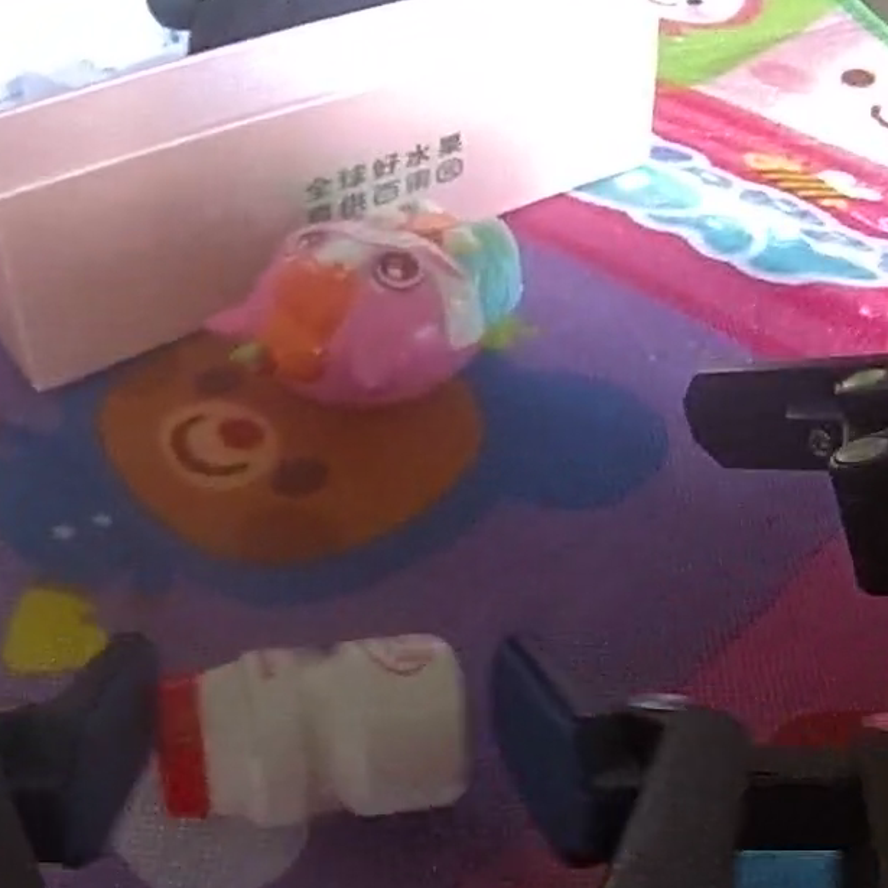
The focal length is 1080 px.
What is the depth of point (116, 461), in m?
0.227
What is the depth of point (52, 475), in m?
0.224
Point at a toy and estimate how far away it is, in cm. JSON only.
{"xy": [376, 309], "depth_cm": 21.1}
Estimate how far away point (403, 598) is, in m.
0.191
